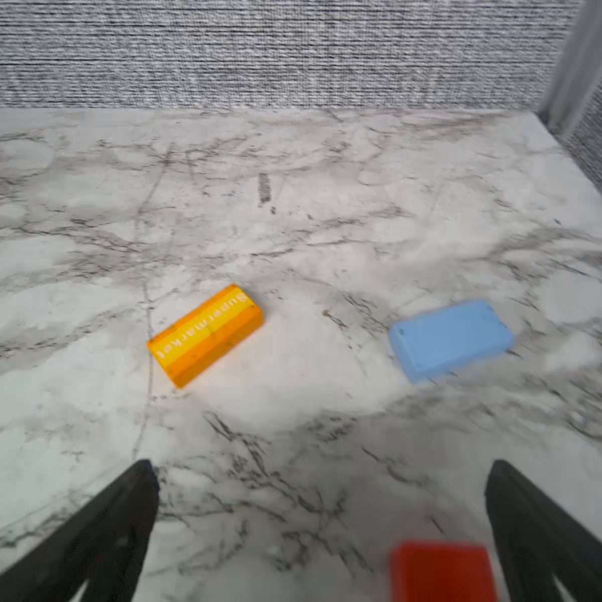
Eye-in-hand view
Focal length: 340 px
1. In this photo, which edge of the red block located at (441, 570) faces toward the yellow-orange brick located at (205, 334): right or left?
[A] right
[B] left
B
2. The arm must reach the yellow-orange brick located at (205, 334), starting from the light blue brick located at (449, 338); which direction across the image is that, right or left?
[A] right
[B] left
B
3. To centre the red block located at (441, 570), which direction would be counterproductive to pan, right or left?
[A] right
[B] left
B
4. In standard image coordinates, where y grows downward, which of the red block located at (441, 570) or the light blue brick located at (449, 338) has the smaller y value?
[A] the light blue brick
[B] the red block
A
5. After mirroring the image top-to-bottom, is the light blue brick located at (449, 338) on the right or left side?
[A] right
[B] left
A
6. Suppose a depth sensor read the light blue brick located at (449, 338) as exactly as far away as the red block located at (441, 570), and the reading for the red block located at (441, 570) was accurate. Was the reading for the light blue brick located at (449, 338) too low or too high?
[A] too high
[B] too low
B
